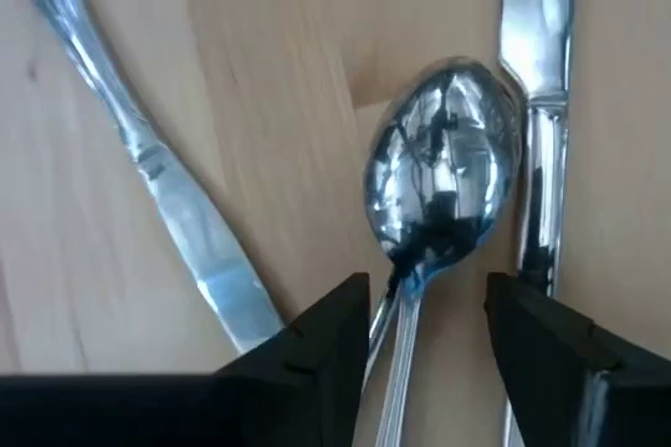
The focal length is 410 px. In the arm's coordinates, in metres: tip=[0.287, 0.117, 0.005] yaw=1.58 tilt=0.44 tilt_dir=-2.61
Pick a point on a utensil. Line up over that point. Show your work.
Utensil: pixel (441, 169)
Going straight down, the gripper lands at: (436, 291)
Offset right in the image ≈ 0.004 m
Offset up in the image ≈ 0.030 m
Image right, in the arm's axes = (cos(yaw), sin(yaw)) = (cos(1.58), sin(1.58)) = (-0.009, 1.000)
Image up, in the arm's axes = (-sin(yaw), cos(yaw)) = (-1.000, -0.009)
Move = offset right × image right + offset up × image up = 0.004 × (-0.009, 1.000) + 0.030 × (-1.000, -0.009) = (-0.030, 0.004) m
New position = tip + move = (0.287, 0.117) + (-0.030, 0.004) = (0.257, 0.121) m
Distance to move = √((-0.030)² + 0.004²) = 0.030 m
Lined up already (within 0.02 m)? 0.030 ≥ 0.02, so no
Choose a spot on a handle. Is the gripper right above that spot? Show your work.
Handle: pixel (121, 107)
Going straight down, the gripper lands at: (436, 291)
Offset right in the image ≈ -0.105 m
Offset up in the image ≈ 0.058 m
Image right, in the arm's axes = (cos(yaw), sin(yaw)) = (cos(1.58), sin(1.58)) = (-0.009, 1.000)
Image up, in the arm's axes = (-sin(yaw), cos(yaw)) = (-1.000, -0.009)
Move = offset right × image right + offset up × image up = -0.105 × (-0.009, 1.000) + 0.058 × (-1.000, -0.009) = (-0.057, -0.106) m
New position = tip + move = (0.287, 0.117) + (-0.057, -0.106) = (0.230, 0.011) m
Distance to move = √((-0.057)² + (-0.106)²) = 0.120 m
Lined up (within 0.02 m)? 0.120 ≥ 0.02, so no
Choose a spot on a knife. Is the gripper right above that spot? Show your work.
Knife: pixel (231, 289)
Going straight down, the gripper lands at: (436, 291)
Offset right in the image ≈ -0.063 m
Offset up in the image ≈ -0.001 m
Image right, in the arm's axes = (cos(yaw), sin(yaw)) = (cos(1.58), sin(1.58)) = (-0.009, 1.000)
Image up, in the arm's axes = (-sin(yaw), cos(yaw)) = (-1.000, -0.009)
Move = offset right × image right + offset up × image up = -0.063 × (-0.009, 1.000) + (-0.001) × (-1.000, -0.009) = (0.002, -0.063) m
New position = tip + move = (0.287, 0.117) + (0.002, -0.063) = (0.289, 0.054) m
Distance to move = √(0.002² + (-0.063)²) = 0.063 m
Lined up (within 0.02 m)? 0.063 ≥ 0.02, so no
